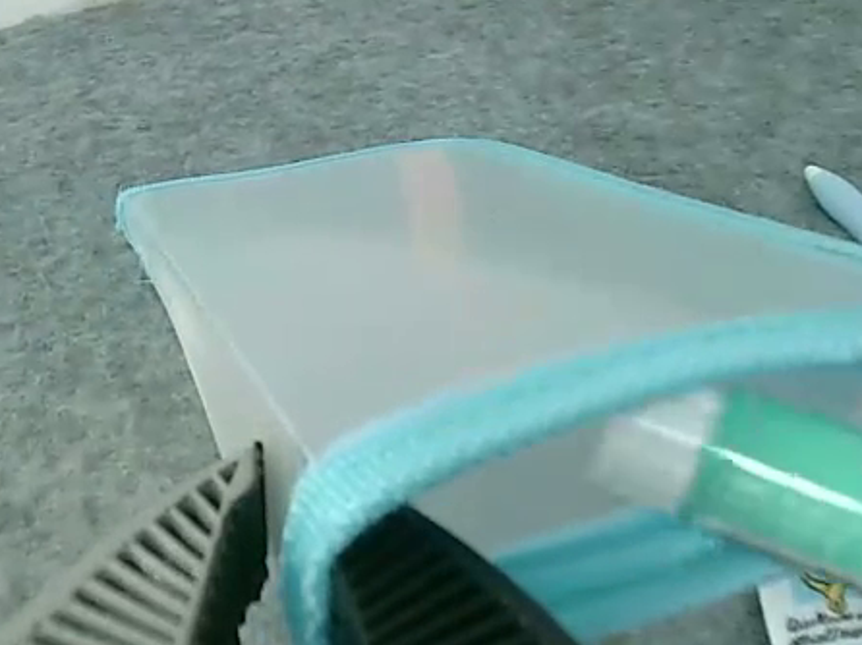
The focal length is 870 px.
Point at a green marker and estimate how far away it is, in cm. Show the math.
Location: (775, 476)
Edge pixels: (783, 556), (829, 419)
Apparent size = √((829 − 783)² + (556 − 419)²) = 145 px
Actual size ≈ 2.0 cm
Distance = focal length × actual size / apparent size = 870 × 2.0 / 145 = 12.0 cm
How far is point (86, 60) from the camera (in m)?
0.335
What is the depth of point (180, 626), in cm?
8.8
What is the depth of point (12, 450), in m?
0.229
